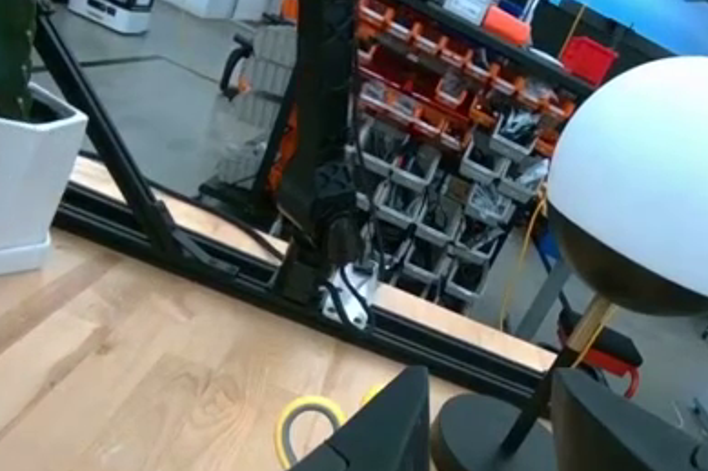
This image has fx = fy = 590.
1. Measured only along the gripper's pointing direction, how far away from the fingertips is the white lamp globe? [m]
0.305 m
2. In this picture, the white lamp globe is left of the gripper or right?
right
